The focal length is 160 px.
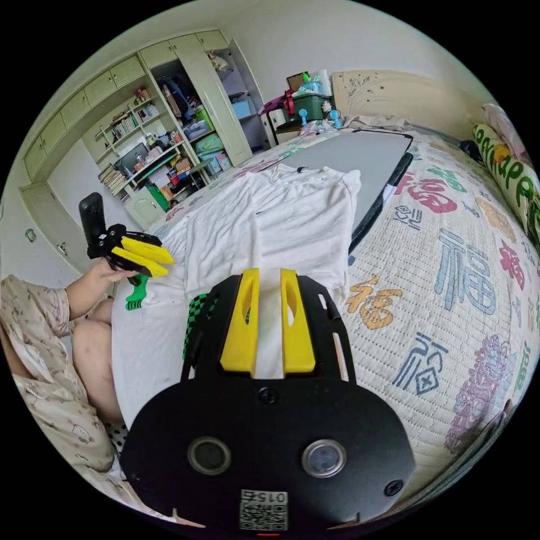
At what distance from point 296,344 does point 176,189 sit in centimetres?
347.6

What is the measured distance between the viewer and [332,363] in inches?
2.31

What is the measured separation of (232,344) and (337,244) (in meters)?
0.231

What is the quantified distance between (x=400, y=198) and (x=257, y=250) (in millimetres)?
373

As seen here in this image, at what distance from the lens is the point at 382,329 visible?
6.80 inches

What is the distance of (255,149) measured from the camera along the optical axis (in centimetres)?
271.9

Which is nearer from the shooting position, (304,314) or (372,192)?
(304,314)

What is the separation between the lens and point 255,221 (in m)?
0.363

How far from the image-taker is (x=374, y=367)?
0.497ft

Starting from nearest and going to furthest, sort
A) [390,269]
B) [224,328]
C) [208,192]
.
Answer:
[224,328] < [390,269] < [208,192]

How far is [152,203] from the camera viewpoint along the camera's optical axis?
83.26 inches

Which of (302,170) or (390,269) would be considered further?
(302,170)

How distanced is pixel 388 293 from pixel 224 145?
3.212 metres

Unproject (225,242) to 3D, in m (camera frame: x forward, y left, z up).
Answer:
(0.343, 0.102, 0.077)

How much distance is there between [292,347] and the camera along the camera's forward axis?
6.6cm

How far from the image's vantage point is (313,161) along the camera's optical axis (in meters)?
0.542

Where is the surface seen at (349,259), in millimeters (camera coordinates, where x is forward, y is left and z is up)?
(248, -133, 30)

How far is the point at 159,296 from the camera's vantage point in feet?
0.978

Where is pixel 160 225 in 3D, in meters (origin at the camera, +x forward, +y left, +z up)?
(0.780, 0.654, 0.302)

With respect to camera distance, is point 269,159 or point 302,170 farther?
point 269,159

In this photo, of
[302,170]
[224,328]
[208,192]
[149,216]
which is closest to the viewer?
[224,328]

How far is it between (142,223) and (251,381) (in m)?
3.240

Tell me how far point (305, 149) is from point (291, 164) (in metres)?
0.285
